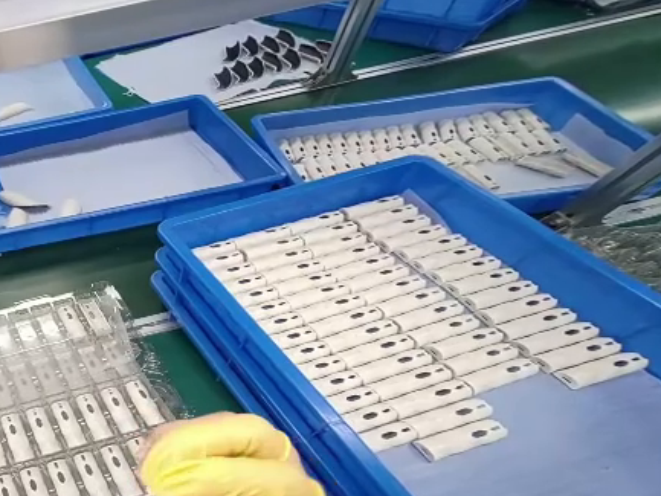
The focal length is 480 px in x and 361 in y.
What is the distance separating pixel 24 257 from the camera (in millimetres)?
779

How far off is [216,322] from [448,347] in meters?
0.245

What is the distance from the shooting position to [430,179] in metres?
0.792

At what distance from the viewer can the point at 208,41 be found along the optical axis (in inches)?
54.43

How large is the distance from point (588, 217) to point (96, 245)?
770 mm

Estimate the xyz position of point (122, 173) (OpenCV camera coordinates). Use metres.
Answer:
(-0.375, -0.220, 0.972)

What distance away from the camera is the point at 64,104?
1.116 m

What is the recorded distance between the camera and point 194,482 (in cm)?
13.5

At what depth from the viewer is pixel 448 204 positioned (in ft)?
2.626

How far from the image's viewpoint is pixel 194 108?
1111 millimetres

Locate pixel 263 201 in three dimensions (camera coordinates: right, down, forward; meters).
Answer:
(-0.078, -0.084, 0.704)

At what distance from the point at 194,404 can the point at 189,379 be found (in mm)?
47

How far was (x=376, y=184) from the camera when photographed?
0.805 meters

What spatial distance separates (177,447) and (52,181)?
2.998 feet

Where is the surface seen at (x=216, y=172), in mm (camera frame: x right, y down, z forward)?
(-202, -207, 1034)

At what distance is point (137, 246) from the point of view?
882mm
